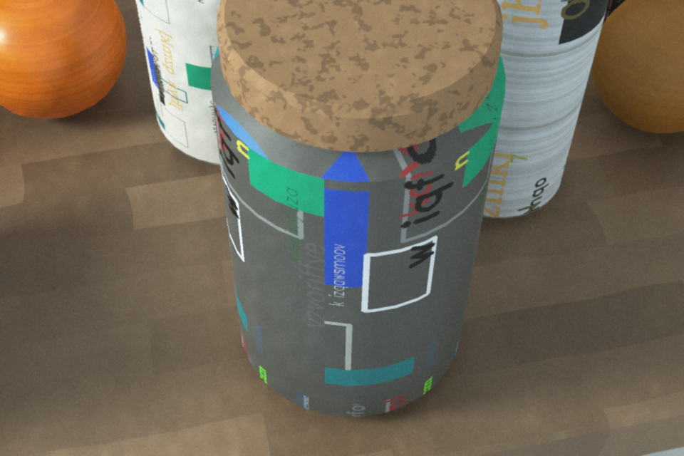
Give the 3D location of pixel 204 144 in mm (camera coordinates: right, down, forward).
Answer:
(-52, -32, 397)

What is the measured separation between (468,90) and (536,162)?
0.435ft

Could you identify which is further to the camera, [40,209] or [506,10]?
[40,209]

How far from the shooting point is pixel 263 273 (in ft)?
0.954

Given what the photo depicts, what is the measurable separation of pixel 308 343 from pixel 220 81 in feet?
0.278

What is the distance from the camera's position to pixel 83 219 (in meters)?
0.392

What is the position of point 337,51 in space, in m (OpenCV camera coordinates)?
(-0.001, -0.041, 0.244)

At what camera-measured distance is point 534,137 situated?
1.169 ft

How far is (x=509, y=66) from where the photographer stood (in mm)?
331

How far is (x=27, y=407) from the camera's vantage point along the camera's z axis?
0.342m

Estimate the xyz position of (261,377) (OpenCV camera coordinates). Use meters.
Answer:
(-0.026, 0.049, 0.343)

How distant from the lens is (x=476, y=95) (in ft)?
0.808

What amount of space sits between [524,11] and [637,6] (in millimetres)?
100

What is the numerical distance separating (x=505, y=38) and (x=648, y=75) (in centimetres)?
8.9

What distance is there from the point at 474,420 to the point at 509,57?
0.118 metres

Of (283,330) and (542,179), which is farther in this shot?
(542,179)

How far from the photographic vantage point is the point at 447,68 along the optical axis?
24.1 centimetres

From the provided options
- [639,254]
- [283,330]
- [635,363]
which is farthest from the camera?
[639,254]

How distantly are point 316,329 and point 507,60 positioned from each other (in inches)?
4.16

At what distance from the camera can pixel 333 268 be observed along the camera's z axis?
0.274m

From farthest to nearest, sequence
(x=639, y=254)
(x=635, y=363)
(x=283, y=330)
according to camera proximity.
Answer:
1. (x=639, y=254)
2. (x=635, y=363)
3. (x=283, y=330)

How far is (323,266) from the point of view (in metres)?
0.273
